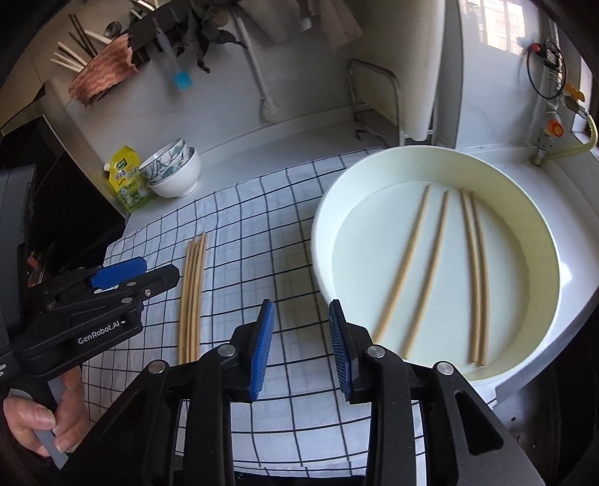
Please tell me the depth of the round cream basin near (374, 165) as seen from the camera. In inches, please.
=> about 10.8 inches
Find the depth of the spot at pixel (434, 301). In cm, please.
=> about 20.5 centimetres
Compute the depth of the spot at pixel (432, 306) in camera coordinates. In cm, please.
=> about 20.4 centimetres
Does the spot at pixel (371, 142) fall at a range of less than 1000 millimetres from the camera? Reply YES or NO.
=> YES
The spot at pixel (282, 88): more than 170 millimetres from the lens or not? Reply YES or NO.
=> YES
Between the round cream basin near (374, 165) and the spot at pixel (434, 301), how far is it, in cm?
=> about 18.4 centimetres
